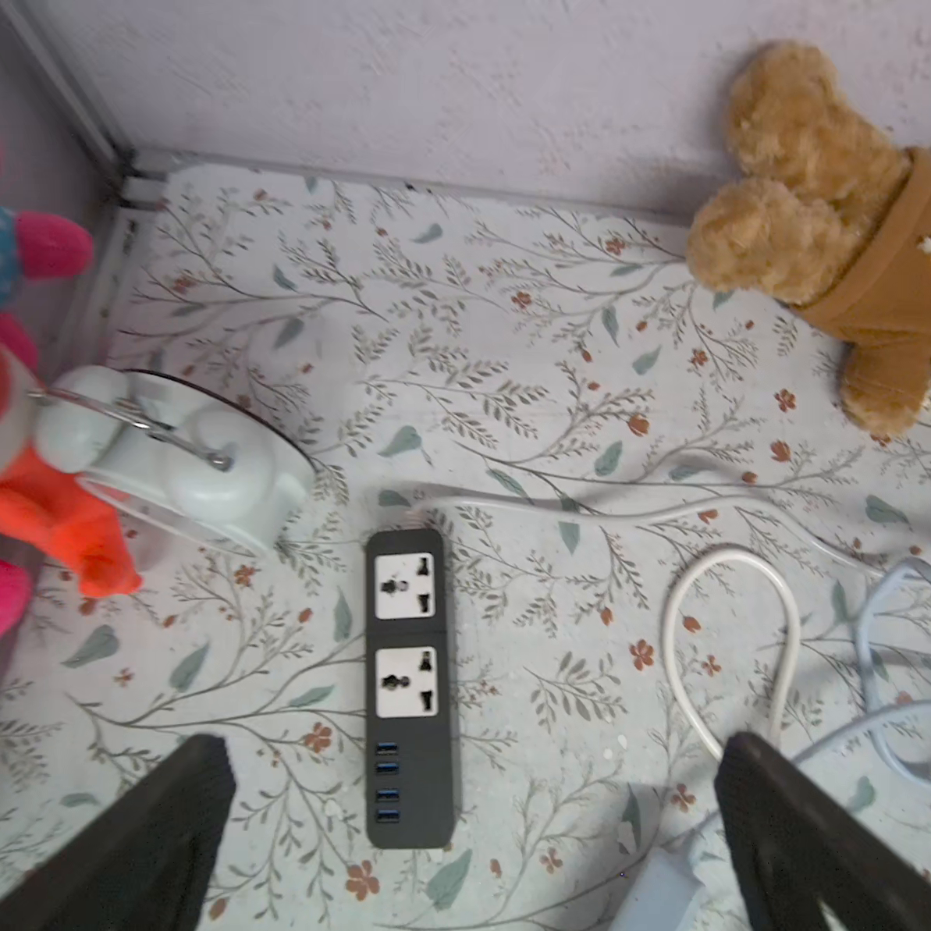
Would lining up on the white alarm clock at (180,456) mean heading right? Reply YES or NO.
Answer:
NO.
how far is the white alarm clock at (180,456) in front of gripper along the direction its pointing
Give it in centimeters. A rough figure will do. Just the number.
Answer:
14
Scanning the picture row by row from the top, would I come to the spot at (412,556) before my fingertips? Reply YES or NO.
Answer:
YES.
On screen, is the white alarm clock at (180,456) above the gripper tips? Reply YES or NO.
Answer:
YES.
